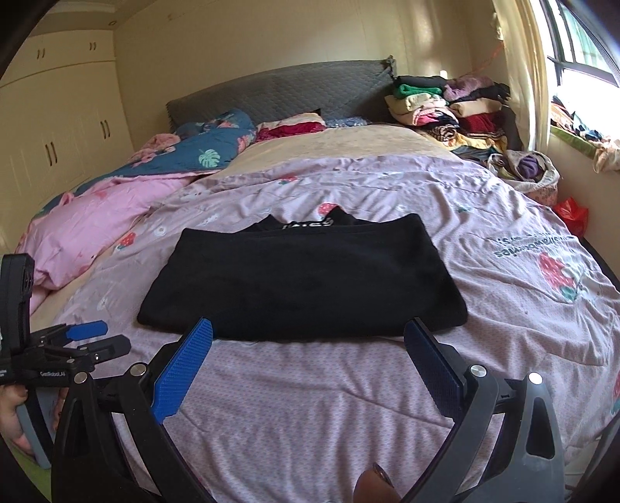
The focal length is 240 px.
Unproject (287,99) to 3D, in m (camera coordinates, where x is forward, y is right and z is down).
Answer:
(1.718, -0.179, -1.317)

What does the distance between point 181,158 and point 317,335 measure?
100.5 centimetres

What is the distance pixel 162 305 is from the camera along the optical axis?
28.1 centimetres

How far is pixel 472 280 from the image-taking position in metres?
0.260

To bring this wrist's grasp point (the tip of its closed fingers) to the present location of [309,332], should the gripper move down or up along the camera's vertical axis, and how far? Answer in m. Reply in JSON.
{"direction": "down", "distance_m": 0.044}

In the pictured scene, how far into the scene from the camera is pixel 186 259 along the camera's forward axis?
0.356 m

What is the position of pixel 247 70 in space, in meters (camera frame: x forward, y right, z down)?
(1.708, -0.578, -1.742)

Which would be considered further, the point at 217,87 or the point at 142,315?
the point at 217,87

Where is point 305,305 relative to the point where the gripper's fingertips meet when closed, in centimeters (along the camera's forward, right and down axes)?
(11.8, -0.4, 1.9)

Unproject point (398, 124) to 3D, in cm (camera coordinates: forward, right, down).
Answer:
(155.5, 70.4, -100.2)

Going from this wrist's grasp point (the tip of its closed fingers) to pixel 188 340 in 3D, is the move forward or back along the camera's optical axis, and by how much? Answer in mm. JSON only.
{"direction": "back", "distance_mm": 43}

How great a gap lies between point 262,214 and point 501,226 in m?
0.498

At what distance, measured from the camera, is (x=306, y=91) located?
5.512ft

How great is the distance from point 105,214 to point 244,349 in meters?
0.723

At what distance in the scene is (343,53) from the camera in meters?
1.601

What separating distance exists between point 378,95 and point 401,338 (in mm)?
2077

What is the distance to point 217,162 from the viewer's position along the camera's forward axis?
1014 mm

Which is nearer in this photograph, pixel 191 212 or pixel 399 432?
pixel 399 432

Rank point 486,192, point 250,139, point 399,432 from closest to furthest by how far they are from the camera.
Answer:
point 399,432 < point 486,192 < point 250,139

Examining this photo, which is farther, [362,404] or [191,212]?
[191,212]

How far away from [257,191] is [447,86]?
1.682 m

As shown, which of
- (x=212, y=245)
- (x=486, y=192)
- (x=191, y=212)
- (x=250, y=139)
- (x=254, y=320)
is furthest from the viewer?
(x=250, y=139)

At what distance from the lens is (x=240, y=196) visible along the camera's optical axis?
0.607 meters

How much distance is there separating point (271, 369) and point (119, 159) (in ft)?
9.656

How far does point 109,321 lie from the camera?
288mm

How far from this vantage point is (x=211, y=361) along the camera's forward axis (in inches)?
8.97

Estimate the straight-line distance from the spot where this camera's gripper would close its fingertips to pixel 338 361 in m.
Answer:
0.114
